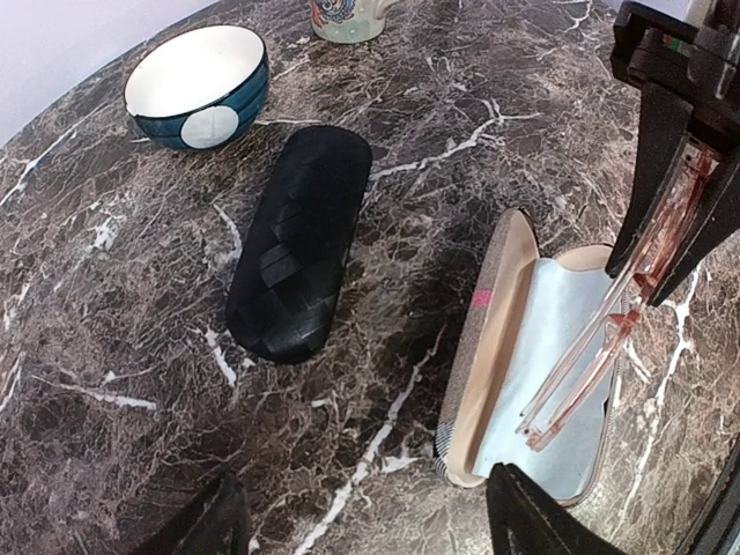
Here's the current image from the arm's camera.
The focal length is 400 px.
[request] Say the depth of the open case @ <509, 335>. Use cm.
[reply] 21.4 cm
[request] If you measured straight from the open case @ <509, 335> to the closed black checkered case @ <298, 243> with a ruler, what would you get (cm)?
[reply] 12.9 cm
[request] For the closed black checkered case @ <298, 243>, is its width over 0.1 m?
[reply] no
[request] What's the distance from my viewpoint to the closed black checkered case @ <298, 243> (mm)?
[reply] 216 mm
